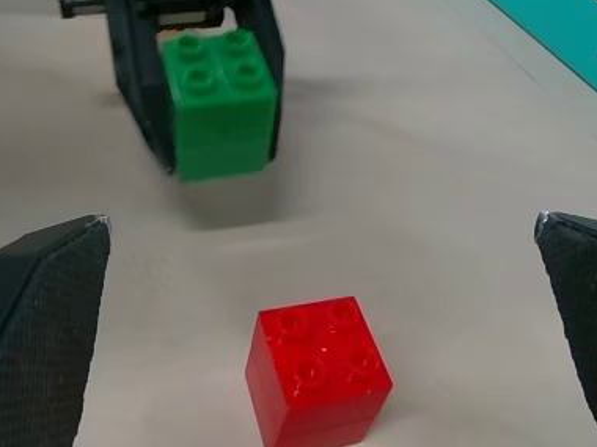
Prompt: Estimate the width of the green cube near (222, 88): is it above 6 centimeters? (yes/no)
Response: No.

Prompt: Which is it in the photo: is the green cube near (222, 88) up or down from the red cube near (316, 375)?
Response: Up.

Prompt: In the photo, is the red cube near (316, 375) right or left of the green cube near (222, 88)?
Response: Right.

